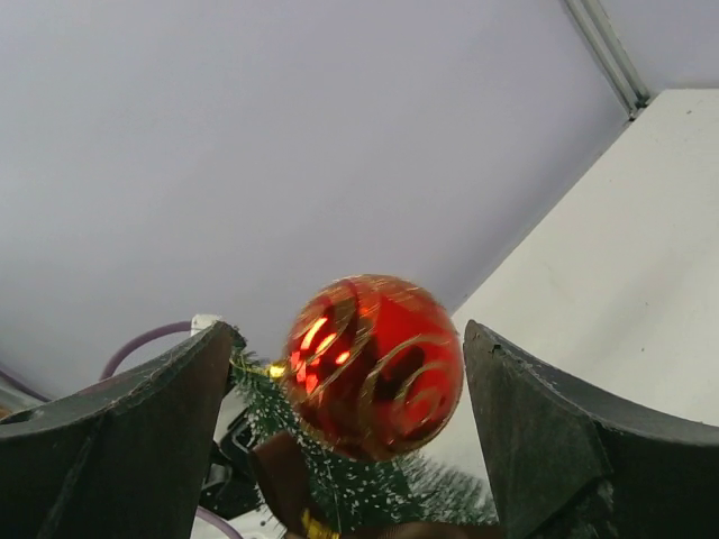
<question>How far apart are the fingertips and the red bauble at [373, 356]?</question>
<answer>Around 0.5 inches to the red bauble at [373, 356].</answer>
